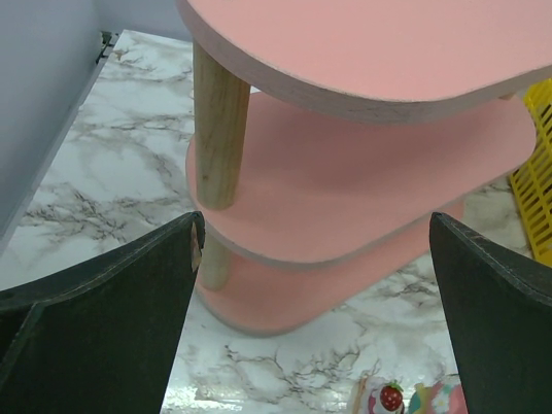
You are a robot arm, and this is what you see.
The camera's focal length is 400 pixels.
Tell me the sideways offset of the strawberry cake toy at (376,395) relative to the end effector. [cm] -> 4.9 cm to the right
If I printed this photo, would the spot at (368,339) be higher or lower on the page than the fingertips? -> lower
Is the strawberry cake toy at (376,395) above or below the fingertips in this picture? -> below
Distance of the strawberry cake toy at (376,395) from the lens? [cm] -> 38.5 cm
